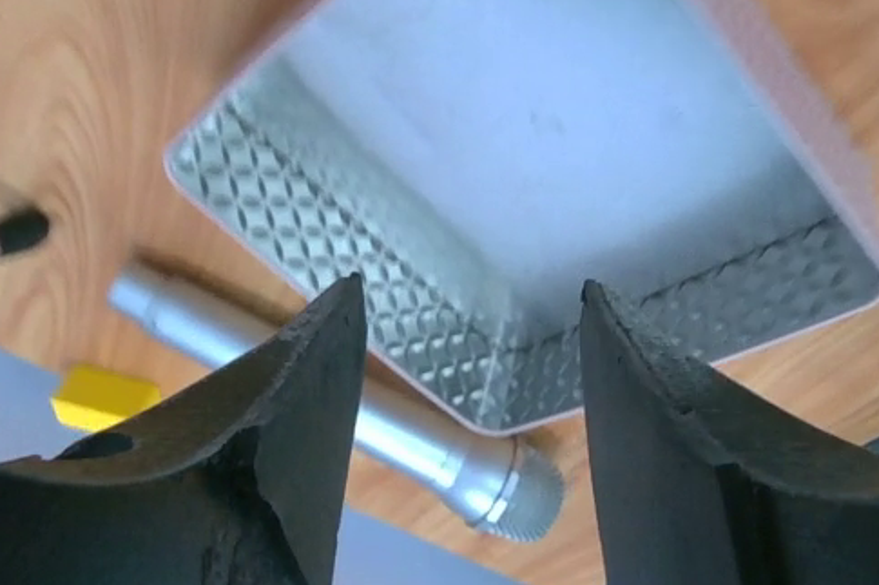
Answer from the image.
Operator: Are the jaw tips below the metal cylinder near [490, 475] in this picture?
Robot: No.
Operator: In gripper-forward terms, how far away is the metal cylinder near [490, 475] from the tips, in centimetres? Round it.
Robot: 5 centimeters.
